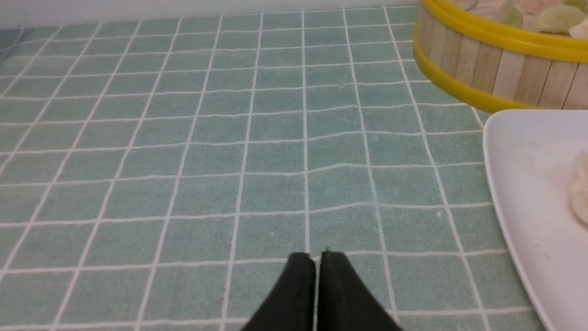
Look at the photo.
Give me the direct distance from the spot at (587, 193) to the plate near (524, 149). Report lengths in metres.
I'd say 0.055 m.
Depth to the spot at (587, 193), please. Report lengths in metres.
Close to 0.295 m.
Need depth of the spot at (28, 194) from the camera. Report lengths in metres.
Depth: 0.339 m.
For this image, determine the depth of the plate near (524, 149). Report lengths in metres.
Depth: 0.337 m.
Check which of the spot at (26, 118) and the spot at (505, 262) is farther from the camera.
I'd go with the spot at (26, 118).
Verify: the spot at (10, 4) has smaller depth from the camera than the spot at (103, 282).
No
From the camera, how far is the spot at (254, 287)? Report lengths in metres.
About 0.271 m from the camera.
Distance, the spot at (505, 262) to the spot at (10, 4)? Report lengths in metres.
Roughly 0.572 m.
